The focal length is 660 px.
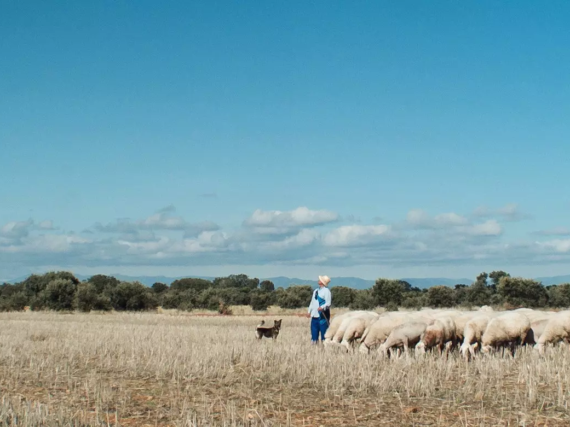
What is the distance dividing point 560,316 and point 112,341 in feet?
43.4

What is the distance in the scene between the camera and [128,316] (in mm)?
43694

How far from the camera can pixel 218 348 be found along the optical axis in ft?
58.1

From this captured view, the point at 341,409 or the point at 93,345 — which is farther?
the point at 93,345

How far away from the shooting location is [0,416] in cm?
960

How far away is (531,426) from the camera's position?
9.18m

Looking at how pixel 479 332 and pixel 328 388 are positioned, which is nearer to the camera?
pixel 328 388

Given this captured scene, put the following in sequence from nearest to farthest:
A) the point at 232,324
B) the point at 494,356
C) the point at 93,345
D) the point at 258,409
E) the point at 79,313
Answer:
the point at 258,409, the point at 494,356, the point at 93,345, the point at 232,324, the point at 79,313

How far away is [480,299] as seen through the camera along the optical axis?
57773mm

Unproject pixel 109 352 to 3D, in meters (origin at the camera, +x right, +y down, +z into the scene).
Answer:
(-4.66, 3.71, 17.48)

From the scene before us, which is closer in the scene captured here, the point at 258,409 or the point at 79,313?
the point at 258,409

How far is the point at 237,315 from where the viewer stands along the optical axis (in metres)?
50.3

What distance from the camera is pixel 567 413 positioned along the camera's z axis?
33.1 ft

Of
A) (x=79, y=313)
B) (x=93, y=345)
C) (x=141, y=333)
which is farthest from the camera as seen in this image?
(x=79, y=313)

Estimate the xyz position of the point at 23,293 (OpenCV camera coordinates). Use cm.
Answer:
(-2294, 707, 5782)

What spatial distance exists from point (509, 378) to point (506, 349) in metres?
3.80

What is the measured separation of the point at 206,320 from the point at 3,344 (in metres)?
20.0

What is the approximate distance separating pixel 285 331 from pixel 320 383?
13876 millimetres

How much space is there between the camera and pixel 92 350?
18.0 meters

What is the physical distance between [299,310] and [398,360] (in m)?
43.9

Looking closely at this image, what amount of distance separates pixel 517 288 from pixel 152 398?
49.4 meters

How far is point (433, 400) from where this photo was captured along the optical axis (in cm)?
1115

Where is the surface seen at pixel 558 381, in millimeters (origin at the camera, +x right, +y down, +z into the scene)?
(5122, 3163, 12263)
